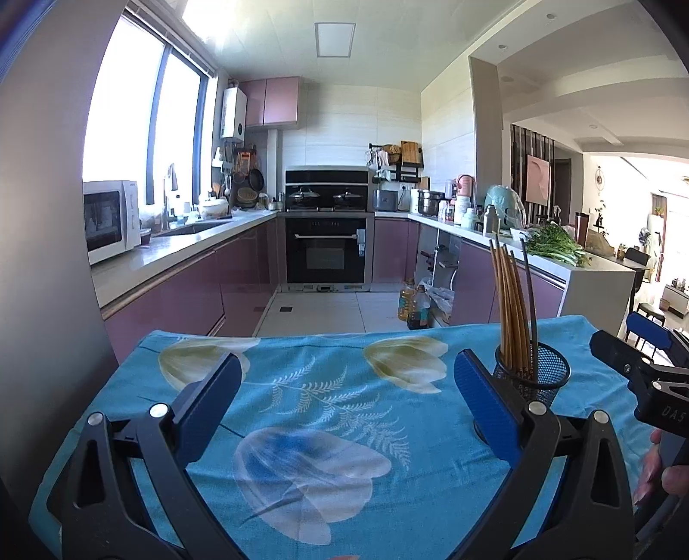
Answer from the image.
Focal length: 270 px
Operator: Point column 514, row 123 or point column 351, row 315: which one is nearer the camera?
Robot: Point column 351, row 315 is closer.
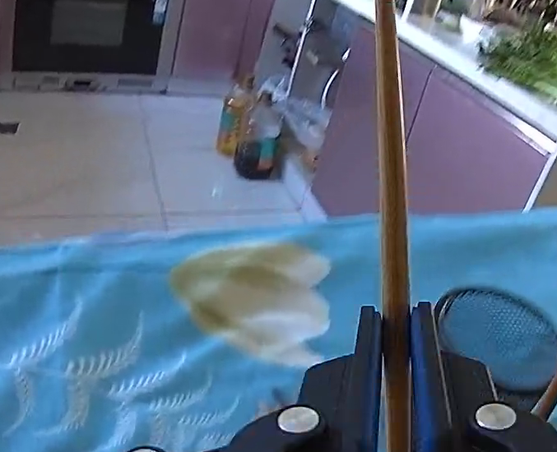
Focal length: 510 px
Operator: Point column 219, row 51 or point column 34, row 252: which one is nearer the camera?
Robot: Point column 34, row 252 is closer.
